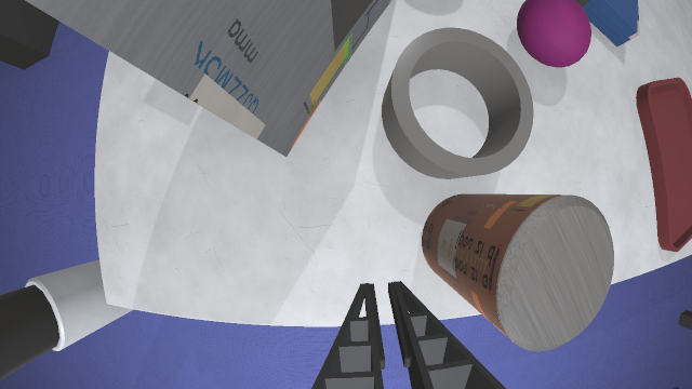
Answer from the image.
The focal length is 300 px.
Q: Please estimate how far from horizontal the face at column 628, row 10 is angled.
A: 0 degrees
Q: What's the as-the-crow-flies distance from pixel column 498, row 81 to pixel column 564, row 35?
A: 69 millimetres
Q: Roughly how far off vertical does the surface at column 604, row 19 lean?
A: 0 degrees
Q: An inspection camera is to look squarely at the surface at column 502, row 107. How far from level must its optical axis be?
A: 0 degrees
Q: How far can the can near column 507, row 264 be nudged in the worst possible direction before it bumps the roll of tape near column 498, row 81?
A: 12 millimetres
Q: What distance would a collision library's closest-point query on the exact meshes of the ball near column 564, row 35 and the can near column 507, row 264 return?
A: 123 millimetres
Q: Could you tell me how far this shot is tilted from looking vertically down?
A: 0 degrees
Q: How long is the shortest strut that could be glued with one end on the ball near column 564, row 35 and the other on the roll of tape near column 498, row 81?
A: 43 millimetres
